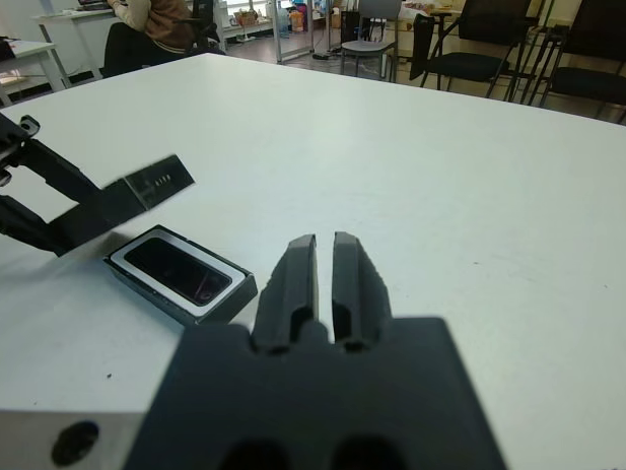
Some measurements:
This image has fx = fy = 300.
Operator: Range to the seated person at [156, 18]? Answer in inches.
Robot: 77.5
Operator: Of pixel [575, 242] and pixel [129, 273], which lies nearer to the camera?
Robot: pixel [129, 273]
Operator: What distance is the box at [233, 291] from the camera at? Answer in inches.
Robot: 7.8
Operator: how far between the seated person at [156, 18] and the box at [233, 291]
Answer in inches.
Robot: 95.7
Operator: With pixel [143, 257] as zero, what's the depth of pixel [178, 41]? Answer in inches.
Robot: 73.1
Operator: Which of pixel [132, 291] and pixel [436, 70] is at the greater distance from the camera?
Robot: pixel [436, 70]
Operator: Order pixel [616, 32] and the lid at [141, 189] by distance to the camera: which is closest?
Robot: lid at [141, 189]
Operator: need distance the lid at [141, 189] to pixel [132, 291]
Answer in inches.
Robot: 3.0
